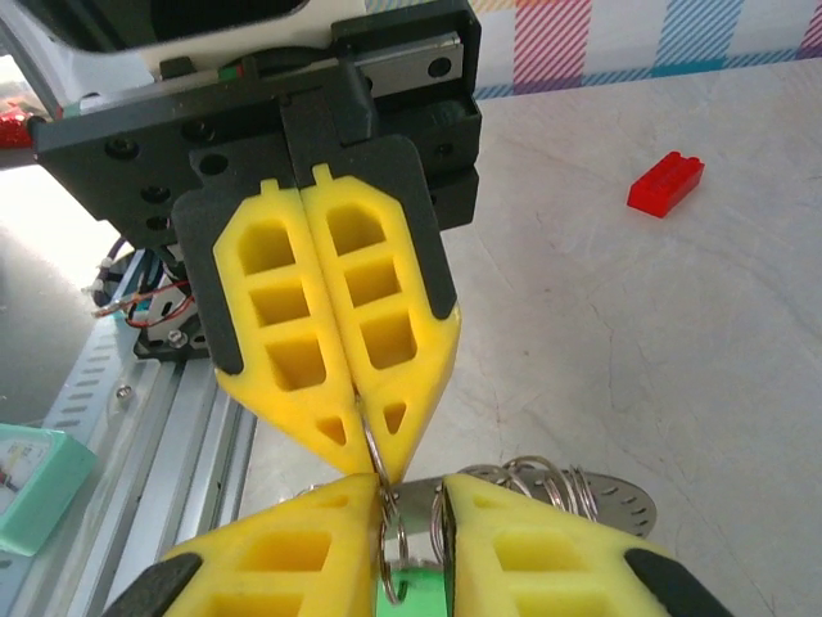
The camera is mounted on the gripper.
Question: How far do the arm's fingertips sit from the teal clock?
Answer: That's about 275 mm.

